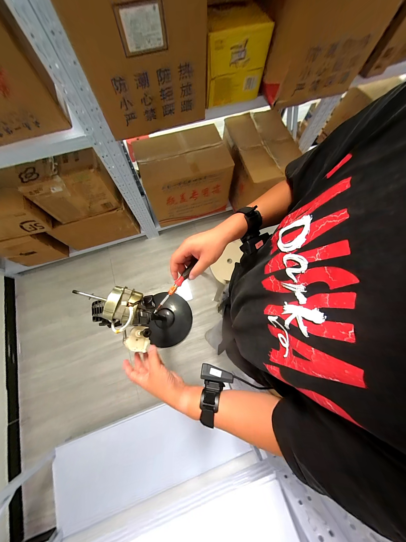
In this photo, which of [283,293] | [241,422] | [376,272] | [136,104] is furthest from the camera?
[136,104]

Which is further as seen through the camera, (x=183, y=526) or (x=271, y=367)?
(x=183, y=526)

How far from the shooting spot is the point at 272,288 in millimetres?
297

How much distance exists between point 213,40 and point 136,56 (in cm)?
28.7

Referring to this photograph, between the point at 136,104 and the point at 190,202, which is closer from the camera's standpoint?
the point at 136,104

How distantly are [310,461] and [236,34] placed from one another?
114.1 cm

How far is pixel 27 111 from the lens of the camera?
2.096 feet

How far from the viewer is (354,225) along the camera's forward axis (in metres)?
0.19

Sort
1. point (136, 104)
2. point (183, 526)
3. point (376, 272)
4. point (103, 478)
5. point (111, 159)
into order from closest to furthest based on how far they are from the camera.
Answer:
point (376, 272) < point (183, 526) < point (136, 104) < point (111, 159) < point (103, 478)

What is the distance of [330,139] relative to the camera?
0.909 feet

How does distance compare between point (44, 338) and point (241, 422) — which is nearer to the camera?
point (241, 422)

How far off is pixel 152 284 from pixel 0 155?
103.9 cm

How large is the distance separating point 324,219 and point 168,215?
124.9 cm

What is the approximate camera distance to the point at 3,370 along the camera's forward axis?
4.193 ft

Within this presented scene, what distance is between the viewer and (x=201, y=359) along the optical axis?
1.31 m

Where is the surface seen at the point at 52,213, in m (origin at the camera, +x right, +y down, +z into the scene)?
(-0.888, -0.338, 1.035)

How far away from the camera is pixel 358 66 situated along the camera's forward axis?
30.24 inches

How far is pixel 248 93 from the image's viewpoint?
0.79m

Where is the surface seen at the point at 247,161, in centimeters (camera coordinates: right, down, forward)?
(26.7, -65.9, 106.0)

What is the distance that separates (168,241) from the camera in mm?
1604

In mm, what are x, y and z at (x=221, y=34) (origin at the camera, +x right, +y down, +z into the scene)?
(64, -810, 604)

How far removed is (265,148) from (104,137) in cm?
99.1

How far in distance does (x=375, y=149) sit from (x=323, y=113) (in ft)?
4.24
